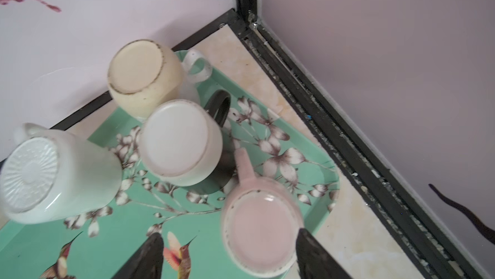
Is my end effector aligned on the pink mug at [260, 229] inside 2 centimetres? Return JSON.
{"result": false}

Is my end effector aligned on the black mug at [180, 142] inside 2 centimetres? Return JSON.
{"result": false}

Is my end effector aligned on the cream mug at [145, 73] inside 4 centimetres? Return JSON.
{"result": false}

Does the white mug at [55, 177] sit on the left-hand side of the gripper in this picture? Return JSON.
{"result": true}

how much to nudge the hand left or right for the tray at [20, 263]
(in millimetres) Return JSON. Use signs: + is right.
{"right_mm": -288}

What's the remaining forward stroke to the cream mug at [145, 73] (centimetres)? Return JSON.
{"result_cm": 14.4}

